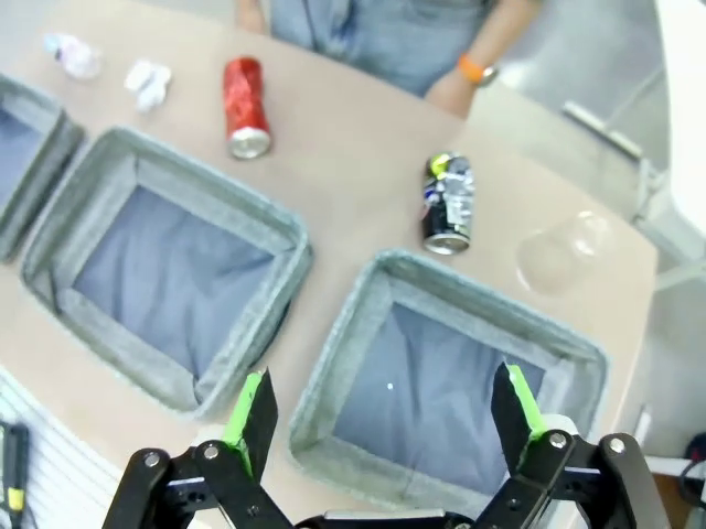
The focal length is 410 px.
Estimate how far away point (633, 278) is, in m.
0.481
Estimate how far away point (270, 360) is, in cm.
41.7
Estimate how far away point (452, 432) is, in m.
0.409
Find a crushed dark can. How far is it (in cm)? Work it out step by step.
Position in the image: (449, 184)
Edge pixels: (447, 254), (450, 152)
Apparent size = √((450 - 447)² + (254 - 152)²) = 102 px
Actual size ≈ 11.8 cm
Depth = focal length × actual size / apparent size = 410 × 11.8 / 102 = 47.4 cm
